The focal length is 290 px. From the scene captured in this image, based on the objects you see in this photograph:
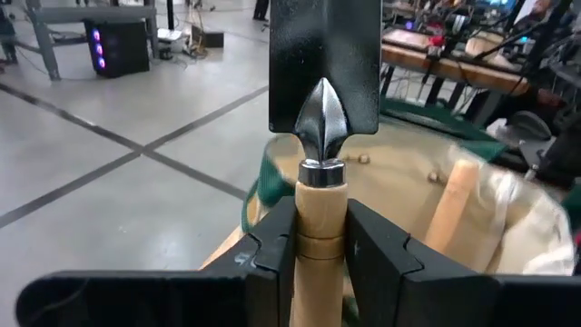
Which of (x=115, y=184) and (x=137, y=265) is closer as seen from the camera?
(x=137, y=265)

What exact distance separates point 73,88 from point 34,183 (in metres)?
1.36

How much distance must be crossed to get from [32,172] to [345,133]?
209.4 centimetres

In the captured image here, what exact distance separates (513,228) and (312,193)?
18.2cm

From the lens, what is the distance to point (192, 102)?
259.1 cm

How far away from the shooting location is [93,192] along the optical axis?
5.038ft

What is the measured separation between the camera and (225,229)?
1.45m

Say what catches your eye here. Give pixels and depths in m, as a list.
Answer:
- flat black blade [324,64]: 0.094 m

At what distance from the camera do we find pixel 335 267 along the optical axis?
9.9 centimetres

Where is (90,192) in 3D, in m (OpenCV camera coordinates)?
(-1.064, 0.138, 1.532)

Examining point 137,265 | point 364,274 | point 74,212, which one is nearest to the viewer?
point 364,274

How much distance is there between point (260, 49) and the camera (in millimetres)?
4275

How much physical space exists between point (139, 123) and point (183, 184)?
83.2 cm

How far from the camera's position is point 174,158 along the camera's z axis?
1.88 m

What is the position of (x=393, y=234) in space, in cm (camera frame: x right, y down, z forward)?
(2.6, 1.8, 7.6)

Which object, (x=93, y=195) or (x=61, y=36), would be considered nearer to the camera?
(x=93, y=195)

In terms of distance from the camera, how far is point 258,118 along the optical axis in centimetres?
248.6

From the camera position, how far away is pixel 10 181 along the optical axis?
1.52 meters
